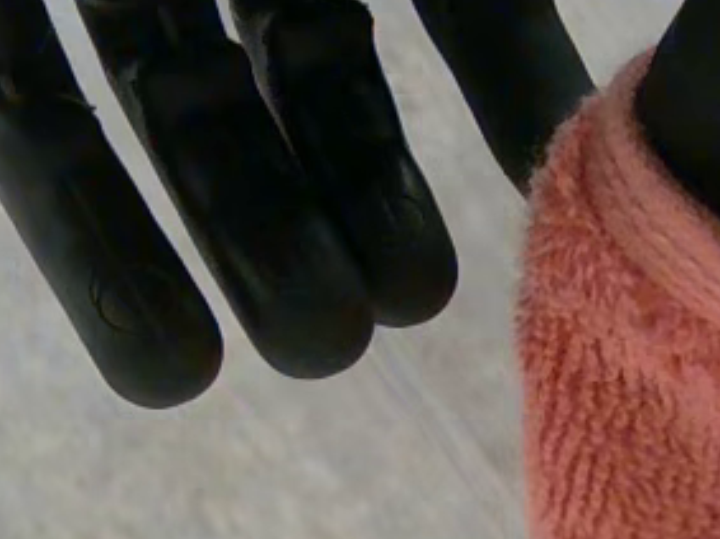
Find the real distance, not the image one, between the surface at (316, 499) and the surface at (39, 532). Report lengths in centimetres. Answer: 16.8 centimetres.
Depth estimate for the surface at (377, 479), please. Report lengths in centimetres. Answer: 64.6 centimetres.
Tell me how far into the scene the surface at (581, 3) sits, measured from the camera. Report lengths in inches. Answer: 30.1 inches.
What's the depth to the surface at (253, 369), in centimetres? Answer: 64.2 centimetres.
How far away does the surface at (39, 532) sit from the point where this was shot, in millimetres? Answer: 589 millimetres.
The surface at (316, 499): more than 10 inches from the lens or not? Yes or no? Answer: Yes.
